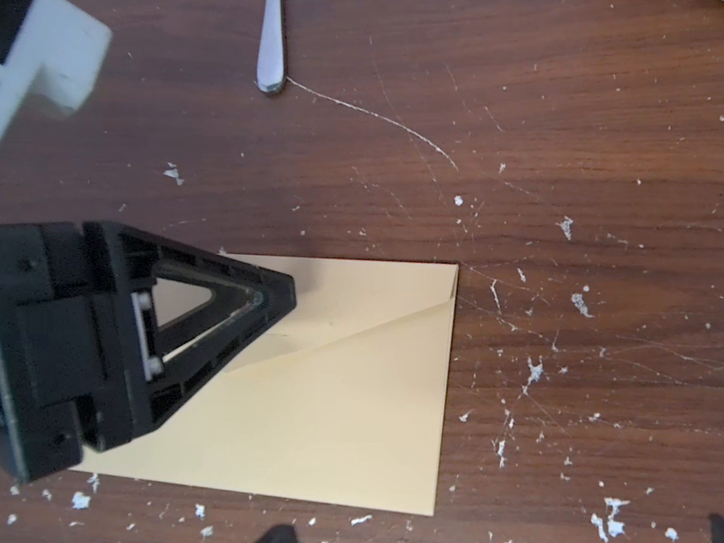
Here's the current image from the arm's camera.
Q1. What distance is there between the silver table knife at (275,13) and the surface at (315,320)?
A1. I'd say 0.214 m.

Q2. The silver table knife at (275,13) is how far from the camera?
A2. Roughly 0.357 m from the viewpoint.

Q3. whats closer to the camera the surface at (336,89) or the surface at (251,381)
A3. Closer: the surface at (251,381)

Q4. I'd like the distance from the camera to the surface at (315,320).
A4. Looks like 0.276 m.

Q5. How much distance lies between the surface at (537,97) and the surface at (251,381), point to point?
A5. Roughly 0.230 m.

Q6. Report the point-to-point distance between the surface at (336,89) and the surface at (630,101).
A6. ~0.191 m

